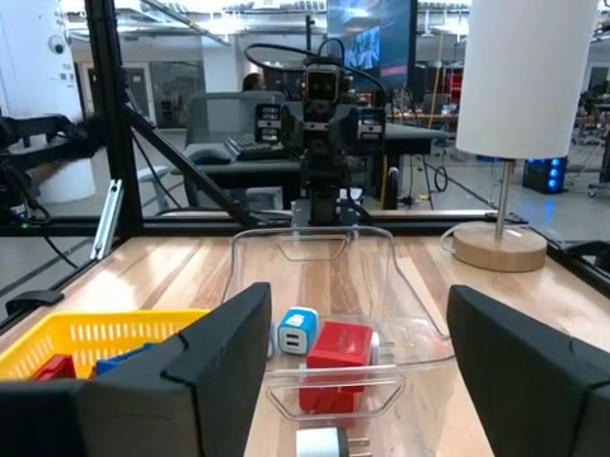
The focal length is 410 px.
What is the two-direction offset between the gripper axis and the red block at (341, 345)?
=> right by 0.4 cm, down by 14.6 cm
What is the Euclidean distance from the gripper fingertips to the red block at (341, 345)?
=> 23.3 cm
